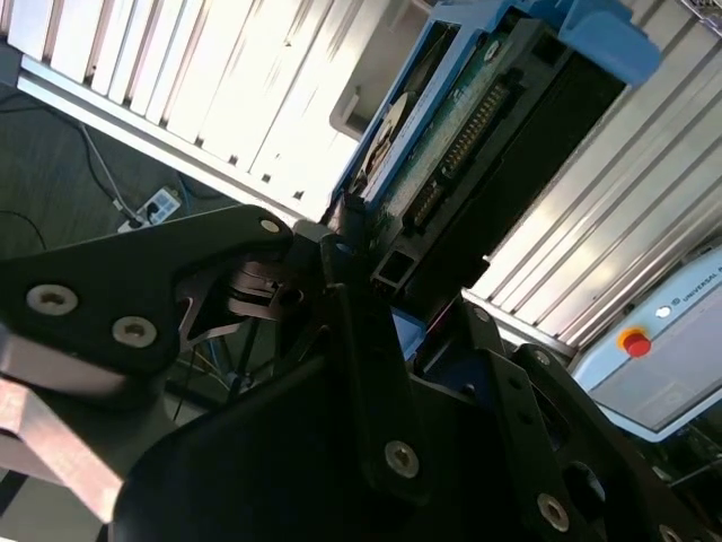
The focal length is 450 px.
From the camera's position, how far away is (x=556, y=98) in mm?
98

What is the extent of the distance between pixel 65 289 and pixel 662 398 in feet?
2.463

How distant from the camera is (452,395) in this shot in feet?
0.315

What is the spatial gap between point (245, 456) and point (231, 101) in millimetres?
456

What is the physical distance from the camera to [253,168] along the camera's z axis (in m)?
0.494

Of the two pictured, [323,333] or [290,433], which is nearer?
[290,433]

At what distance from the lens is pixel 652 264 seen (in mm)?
553

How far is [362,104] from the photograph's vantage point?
443mm

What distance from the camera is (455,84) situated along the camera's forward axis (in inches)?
5.05

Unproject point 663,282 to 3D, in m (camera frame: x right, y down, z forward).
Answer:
(0.366, 0.018, 0.531)

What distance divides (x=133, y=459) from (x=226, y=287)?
0.165 feet

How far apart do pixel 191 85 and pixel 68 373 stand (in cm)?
45.2

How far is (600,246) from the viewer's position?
21.29 inches

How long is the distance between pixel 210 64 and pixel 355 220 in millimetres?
375

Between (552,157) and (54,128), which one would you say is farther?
(54,128)

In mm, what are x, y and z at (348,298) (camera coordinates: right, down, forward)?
(-2, 7, 98)

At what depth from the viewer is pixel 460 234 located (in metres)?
0.115

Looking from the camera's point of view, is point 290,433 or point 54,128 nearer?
point 290,433

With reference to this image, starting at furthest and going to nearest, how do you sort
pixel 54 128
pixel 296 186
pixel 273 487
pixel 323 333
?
pixel 54 128
pixel 296 186
pixel 323 333
pixel 273 487

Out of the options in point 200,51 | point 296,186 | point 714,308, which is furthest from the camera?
point 714,308

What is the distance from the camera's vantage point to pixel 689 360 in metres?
0.585

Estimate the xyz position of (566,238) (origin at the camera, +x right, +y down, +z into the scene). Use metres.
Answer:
(0.250, -0.035, 0.536)

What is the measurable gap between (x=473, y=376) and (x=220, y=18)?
0.436 m
